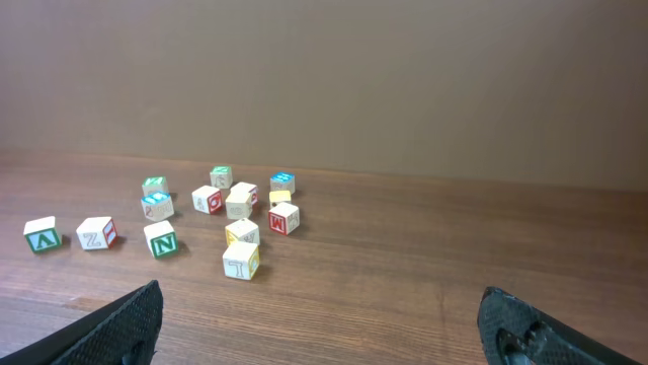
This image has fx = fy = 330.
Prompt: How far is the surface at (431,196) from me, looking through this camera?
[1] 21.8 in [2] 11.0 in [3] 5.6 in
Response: 1

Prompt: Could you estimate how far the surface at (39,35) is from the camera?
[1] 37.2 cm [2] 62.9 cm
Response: 2

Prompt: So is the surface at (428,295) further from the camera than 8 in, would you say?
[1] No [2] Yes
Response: 2

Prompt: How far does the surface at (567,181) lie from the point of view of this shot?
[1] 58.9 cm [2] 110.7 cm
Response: 1

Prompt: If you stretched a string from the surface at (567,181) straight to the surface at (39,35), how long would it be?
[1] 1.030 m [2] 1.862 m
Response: 1

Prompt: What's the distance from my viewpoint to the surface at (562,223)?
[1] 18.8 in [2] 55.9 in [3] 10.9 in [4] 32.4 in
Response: 1

